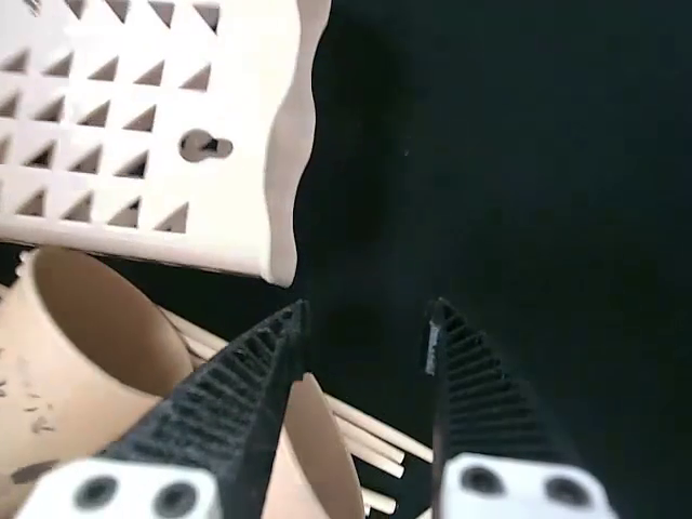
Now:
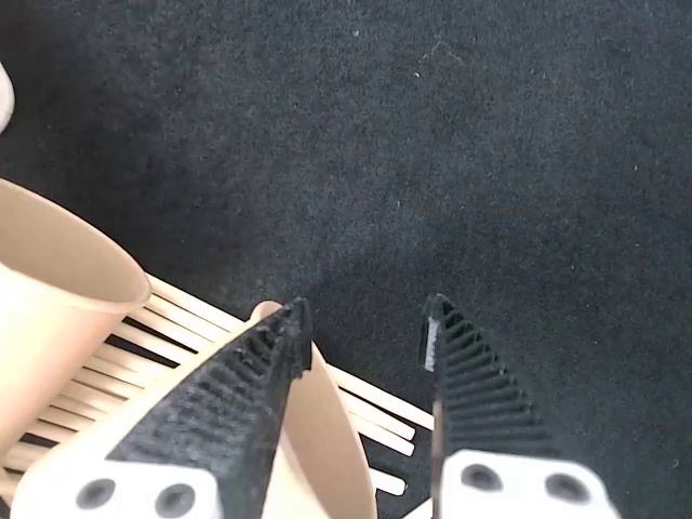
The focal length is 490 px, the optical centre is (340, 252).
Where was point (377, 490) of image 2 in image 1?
[371, 509]
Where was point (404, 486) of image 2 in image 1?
[395, 505]
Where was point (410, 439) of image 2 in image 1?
[400, 462]
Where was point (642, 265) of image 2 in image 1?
[596, 304]
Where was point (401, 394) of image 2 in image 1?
[390, 417]
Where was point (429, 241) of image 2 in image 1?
[413, 283]
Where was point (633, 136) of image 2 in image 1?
[583, 195]
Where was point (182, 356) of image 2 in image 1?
hidden
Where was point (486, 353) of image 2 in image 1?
on the gripper
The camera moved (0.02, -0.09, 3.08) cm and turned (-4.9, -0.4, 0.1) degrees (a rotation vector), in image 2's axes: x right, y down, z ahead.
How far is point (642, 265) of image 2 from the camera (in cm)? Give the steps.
Match in image 1: (596, 304)
Lens distortion: small
Corrected for the turn = (596, 304) rotated by (4.9, 0.4, -0.1) degrees = (599, 262)
Parallax in x = 599 - 642 = -43 px
Pixels from centre = 599 - 340 = 259 px
Depth = (focal length * move right - pixels from centre * move ahead) / parallax = (490 * 0.02 - 259 * 3.08) / (-43) = (9.8 - 797.72) / (-43) = -787.92 / (-43) = 18.3 cm
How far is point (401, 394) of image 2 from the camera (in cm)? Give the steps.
Match in image 1: (390, 417)
Lens distortion: small
Corrected for the turn = (390, 417) rotated by (4.9, 0.4, -0.1) degrees = (392, 372)
Parallax in y = 372 - 394 = -22 px
Pixels from centre = 372 - 252 = 120 px
Depth = (focal length * move down - pixels from centre * move ahead) / parallax = (490 * (-0.09) - 120 * 3.08) / (-22) = (-44.1 - 369.6) / (-22) = -413.7 / (-22) = 18.8 cm
